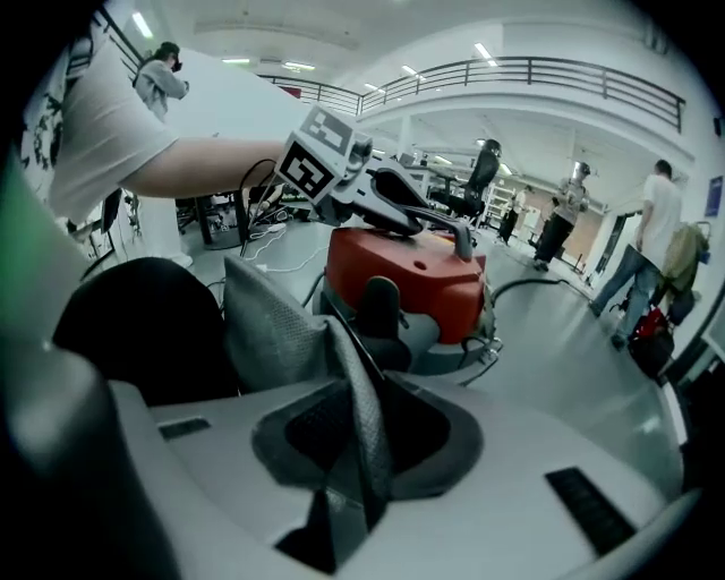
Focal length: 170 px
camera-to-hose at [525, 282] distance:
1.2 m
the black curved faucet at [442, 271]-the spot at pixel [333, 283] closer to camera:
Not in the image
